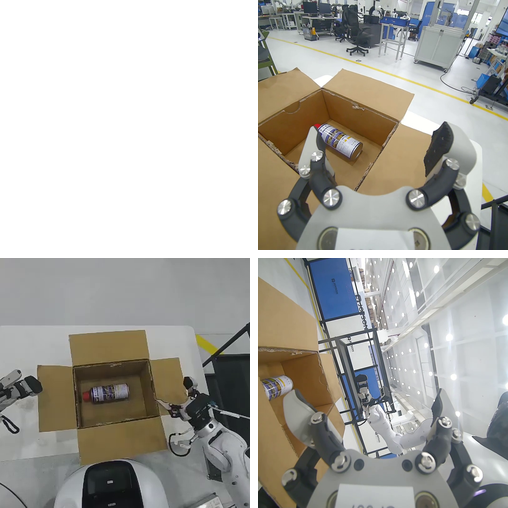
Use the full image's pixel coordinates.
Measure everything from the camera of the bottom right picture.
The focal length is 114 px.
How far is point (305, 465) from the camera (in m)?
0.073
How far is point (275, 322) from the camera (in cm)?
21.5
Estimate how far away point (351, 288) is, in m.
2.639
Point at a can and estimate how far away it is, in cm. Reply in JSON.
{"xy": [276, 387], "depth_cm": 31.0}
